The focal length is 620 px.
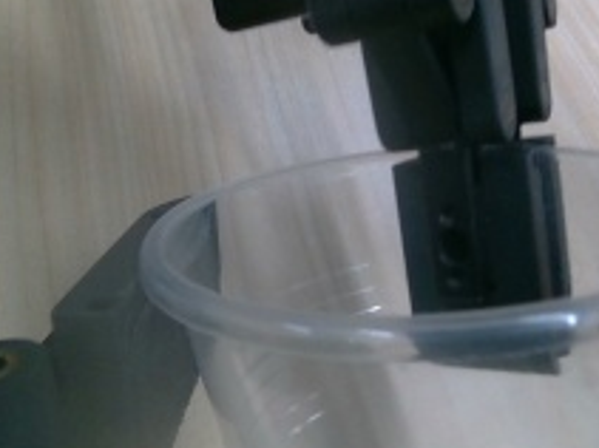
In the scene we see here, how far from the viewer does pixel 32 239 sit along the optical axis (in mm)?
174

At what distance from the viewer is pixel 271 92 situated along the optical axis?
20.4cm

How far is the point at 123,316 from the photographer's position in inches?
2.86

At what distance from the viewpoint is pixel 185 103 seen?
199mm

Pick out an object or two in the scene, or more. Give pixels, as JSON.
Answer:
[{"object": "clear plastic cup", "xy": [441, 421]}]

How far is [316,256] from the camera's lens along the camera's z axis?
0.136m

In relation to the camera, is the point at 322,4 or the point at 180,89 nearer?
the point at 322,4

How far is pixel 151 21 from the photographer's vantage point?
0.214m

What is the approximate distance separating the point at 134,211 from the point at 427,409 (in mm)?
134

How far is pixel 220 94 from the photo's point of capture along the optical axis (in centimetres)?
20.2

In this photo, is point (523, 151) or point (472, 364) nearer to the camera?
point (472, 364)

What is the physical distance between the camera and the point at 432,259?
0.331 feet

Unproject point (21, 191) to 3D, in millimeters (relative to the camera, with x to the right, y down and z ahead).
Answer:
(-77, -9, 181)

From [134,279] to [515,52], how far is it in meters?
0.080

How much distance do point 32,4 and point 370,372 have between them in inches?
7.87

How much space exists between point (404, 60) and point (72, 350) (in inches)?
2.16

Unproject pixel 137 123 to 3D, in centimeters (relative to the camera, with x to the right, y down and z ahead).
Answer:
(-4.9, -3.1, 19.4)

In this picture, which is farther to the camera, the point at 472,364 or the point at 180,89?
the point at 180,89
